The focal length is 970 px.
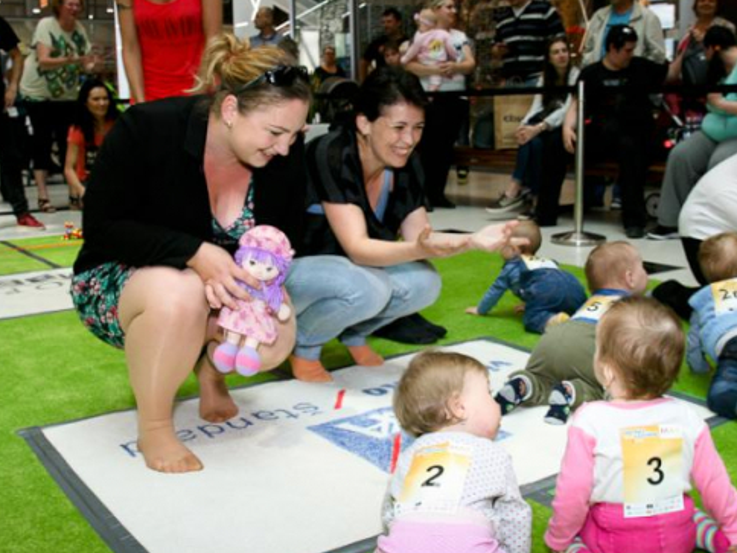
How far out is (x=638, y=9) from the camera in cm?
638

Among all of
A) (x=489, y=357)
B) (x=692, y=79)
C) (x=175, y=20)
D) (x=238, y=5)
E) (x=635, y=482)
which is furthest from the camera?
(x=238, y=5)

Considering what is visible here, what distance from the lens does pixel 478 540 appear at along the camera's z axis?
4.84ft

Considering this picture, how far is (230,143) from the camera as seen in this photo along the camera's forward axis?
2.26 meters

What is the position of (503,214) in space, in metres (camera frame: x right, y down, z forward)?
(0.96, -0.45, 6.87)

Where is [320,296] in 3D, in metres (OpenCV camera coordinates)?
(-0.14, 0.06, 2.81)

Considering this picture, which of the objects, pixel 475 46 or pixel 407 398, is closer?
pixel 407 398

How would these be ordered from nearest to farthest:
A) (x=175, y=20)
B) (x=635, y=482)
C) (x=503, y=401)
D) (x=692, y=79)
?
1. (x=635, y=482)
2. (x=503, y=401)
3. (x=175, y=20)
4. (x=692, y=79)

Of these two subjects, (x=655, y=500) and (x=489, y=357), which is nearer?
(x=655, y=500)

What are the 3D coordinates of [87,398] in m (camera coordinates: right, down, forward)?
(-0.81, 0.35, 2.83)

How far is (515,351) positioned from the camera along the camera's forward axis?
3.22 m

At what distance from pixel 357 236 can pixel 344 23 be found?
8840 millimetres

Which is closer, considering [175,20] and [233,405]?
[233,405]

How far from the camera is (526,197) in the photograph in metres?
7.08

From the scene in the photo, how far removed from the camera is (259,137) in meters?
2.17

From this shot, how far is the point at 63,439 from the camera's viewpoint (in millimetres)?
2474

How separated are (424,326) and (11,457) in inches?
62.3

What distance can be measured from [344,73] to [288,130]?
8.98m

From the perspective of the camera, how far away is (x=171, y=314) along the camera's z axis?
211 cm

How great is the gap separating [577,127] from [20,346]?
3298 millimetres

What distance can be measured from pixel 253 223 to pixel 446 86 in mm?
5013

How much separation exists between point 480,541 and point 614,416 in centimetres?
34

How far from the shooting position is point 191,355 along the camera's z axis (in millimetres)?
2185
